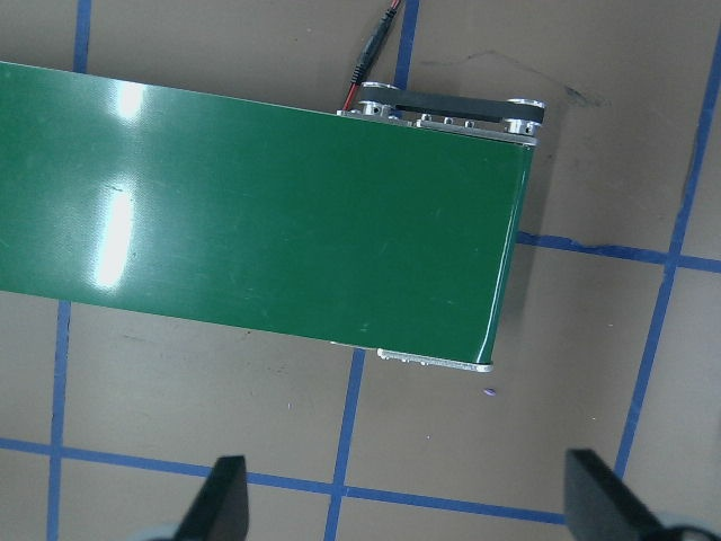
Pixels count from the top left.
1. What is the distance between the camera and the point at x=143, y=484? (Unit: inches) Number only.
17.8
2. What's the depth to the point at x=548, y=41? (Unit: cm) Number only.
39.1
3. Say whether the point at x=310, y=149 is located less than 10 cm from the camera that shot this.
No
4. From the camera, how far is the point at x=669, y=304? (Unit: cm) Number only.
42.5
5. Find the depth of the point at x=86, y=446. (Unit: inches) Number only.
17.6
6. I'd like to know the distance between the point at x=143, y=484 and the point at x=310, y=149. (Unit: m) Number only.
0.328
